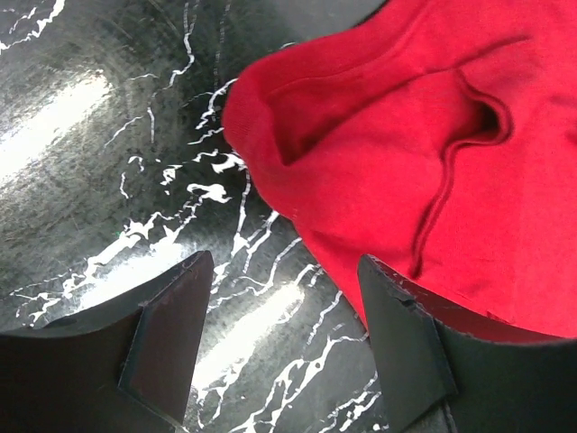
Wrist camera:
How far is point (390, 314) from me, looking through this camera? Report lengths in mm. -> Approximately 107 millimetres.
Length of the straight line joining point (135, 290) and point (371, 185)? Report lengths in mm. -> Approximately 150 millimetres.
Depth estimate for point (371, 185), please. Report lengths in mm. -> Approximately 210 millimetres.
